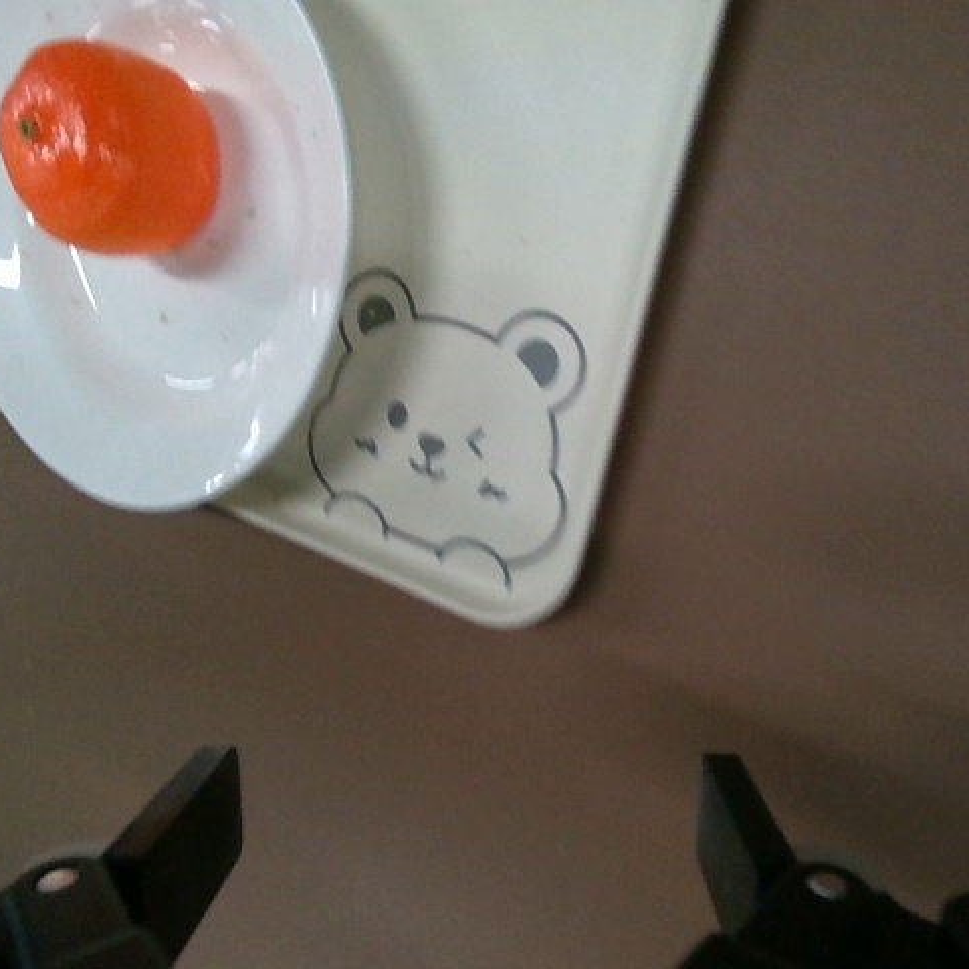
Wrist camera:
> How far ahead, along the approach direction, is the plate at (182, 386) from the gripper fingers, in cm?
approximately 19 cm
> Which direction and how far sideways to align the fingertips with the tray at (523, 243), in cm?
1 cm to the right
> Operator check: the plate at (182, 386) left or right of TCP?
left
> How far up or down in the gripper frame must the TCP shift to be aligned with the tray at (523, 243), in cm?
13 cm up
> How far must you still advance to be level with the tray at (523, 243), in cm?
approximately 12 cm
